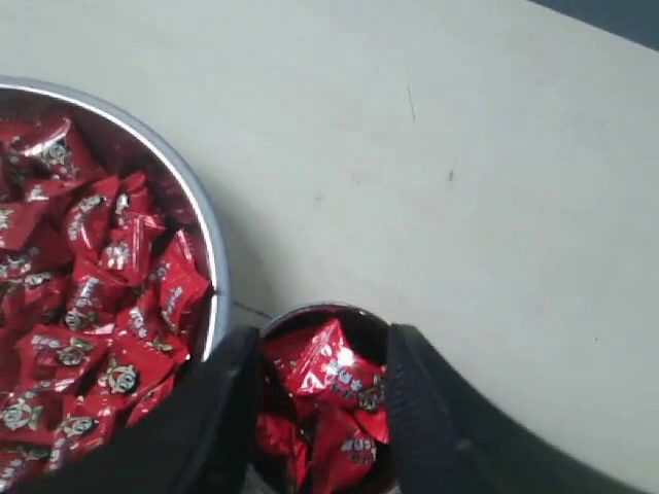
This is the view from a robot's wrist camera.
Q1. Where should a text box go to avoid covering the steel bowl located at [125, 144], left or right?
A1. right

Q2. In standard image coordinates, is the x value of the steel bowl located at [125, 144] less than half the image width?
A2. yes

